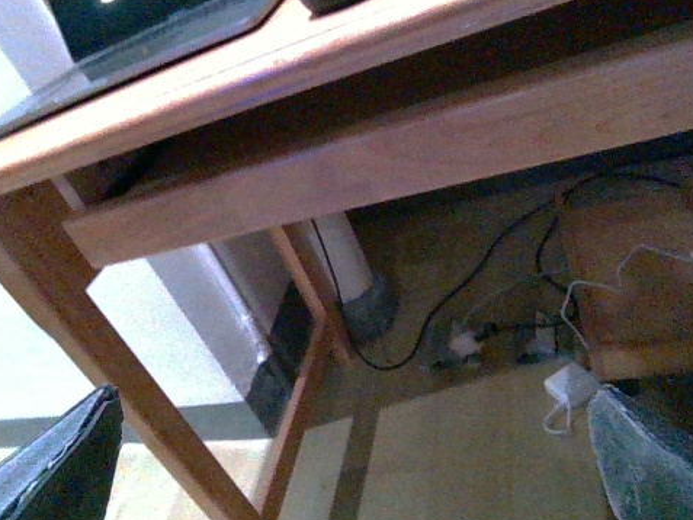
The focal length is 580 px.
The spot at pixel (496, 363) has a depth from the camera of one hundred six centimetres.
The spot at pixel (516, 379) has a depth from the camera of one hundred one centimetres.
The spot at pixel (132, 37) has a depth from the camera of fifty-seven centimetres.
The spot at pixel (549, 115) has a depth from the camera of thirty centimetres.
The spot at pixel (570, 328) has a depth from the camera of one hundred six centimetres.
The spot at pixel (193, 180) has a depth from the camera of thirty-eight centimetres.
In this image, the depth of the spot at pixel (218, 291) is roughly one hundred five centimetres.
